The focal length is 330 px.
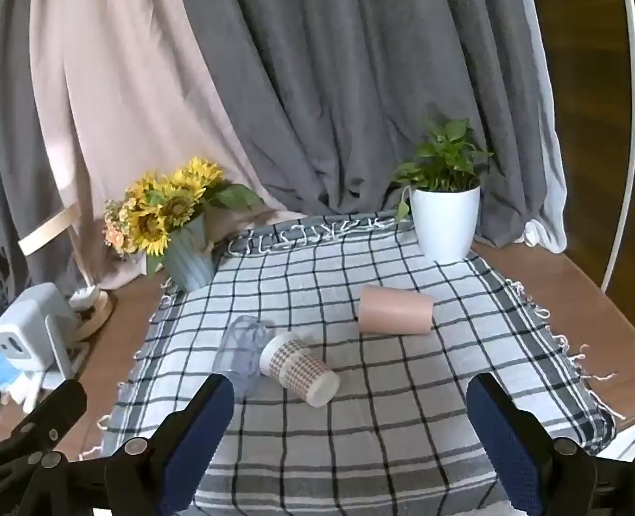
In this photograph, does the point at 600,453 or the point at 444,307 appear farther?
the point at 444,307

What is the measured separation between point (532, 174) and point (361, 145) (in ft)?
1.170

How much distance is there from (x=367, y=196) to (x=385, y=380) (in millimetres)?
450

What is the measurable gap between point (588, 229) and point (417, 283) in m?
0.371

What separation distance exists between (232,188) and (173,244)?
0.182m

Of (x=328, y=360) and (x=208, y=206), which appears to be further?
(x=208, y=206)

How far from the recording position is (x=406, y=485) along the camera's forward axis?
29.0cm

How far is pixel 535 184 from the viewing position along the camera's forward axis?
567 millimetres

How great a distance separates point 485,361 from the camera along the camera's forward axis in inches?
16.12

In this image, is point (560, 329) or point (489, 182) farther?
point (489, 182)

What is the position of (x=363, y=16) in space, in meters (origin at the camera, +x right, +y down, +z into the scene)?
(0.082, -0.512, 0.566)

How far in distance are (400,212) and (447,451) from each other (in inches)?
16.65

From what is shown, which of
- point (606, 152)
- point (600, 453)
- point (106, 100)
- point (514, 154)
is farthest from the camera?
point (106, 100)

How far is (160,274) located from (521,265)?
881 mm

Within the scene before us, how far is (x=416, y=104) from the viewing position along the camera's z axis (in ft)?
2.059

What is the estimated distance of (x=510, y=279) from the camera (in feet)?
1.818

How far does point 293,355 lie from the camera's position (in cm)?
41.8

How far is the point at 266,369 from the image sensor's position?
432 millimetres

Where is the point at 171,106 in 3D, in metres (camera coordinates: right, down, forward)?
(-0.332, -0.344, 0.646)

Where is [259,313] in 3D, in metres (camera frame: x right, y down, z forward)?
(-0.108, 0.102, 0.610)

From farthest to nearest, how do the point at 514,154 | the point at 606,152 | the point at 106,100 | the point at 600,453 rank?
the point at 106,100, the point at 514,154, the point at 606,152, the point at 600,453

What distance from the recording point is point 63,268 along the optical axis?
0.862 metres

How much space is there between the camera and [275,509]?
11.75 inches
